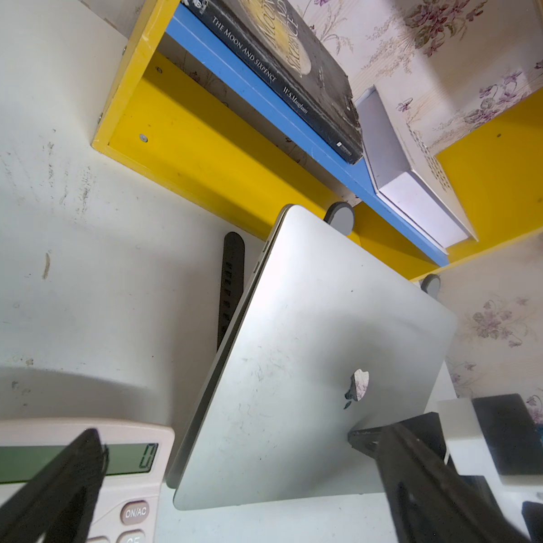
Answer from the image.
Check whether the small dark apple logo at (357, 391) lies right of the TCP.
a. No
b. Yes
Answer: b
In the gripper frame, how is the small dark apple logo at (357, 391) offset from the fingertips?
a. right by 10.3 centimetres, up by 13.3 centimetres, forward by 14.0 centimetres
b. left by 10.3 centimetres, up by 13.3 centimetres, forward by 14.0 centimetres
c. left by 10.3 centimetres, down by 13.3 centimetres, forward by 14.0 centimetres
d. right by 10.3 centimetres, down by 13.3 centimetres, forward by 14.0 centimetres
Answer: d
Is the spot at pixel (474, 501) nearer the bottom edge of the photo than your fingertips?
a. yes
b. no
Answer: a
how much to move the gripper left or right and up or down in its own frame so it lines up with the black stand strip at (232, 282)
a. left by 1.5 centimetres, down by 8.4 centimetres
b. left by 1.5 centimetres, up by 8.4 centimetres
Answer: a
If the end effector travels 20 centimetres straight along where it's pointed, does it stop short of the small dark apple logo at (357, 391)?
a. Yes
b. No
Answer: b
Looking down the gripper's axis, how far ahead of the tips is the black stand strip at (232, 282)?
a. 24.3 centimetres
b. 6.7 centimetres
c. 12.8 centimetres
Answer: a
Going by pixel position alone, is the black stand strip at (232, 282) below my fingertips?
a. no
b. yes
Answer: a
